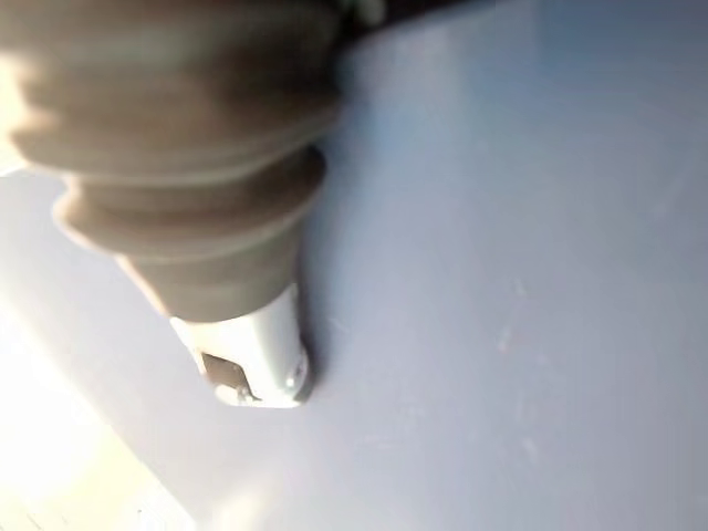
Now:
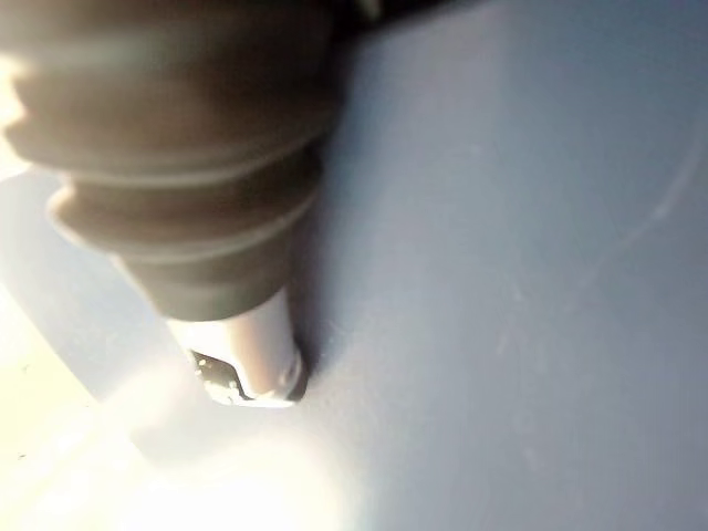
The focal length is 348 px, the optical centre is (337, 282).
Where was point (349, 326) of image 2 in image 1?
moved
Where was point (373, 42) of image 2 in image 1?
moved
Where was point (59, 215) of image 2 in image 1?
moved
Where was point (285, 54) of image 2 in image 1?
on the gripper
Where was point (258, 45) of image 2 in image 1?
on the gripper
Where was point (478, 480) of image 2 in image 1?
out of view
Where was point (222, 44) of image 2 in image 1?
on the gripper
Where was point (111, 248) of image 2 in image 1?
moved
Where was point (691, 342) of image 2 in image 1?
out of view
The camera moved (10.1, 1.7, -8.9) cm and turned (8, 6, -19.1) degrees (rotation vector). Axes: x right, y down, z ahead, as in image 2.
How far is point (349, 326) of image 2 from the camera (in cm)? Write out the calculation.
Same point in image 1: it moved, so can't triangulate
Depth by eye ≈ 11.7 cm
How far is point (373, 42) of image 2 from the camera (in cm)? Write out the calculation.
Same point in image 1: it moved, so can't triangulate
Depth by eye ≈ 7.7 cm
